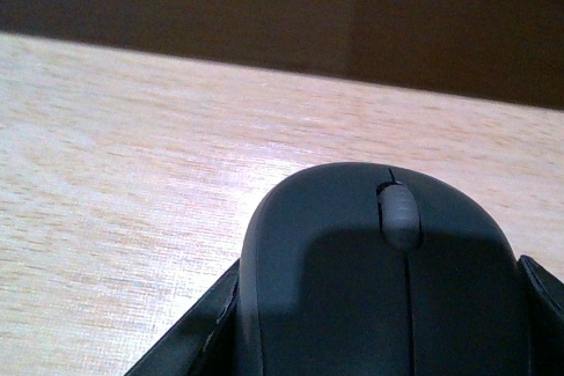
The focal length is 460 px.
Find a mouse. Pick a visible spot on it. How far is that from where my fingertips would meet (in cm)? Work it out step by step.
Where the fingertips would meet: pixel (377, 278), depth ≈ 10.0 cm
Mouse: pixel (382, 333), depth ≈ 7.4 cm
Forward = object depth - fingertip depth = 7.4 - 10.0 = -2.6 cm
Right of the fingertips ≈ -0.1 cm
Down from the fingertips ≈ 0.3 cm
Straight-line distance = √(forward² + right² + down²) = √((-2.6)² + (-0.1)² + 0.3²) = 2.6 cm
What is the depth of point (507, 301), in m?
0.084
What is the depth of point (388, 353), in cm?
7.2
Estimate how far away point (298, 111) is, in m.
0.133
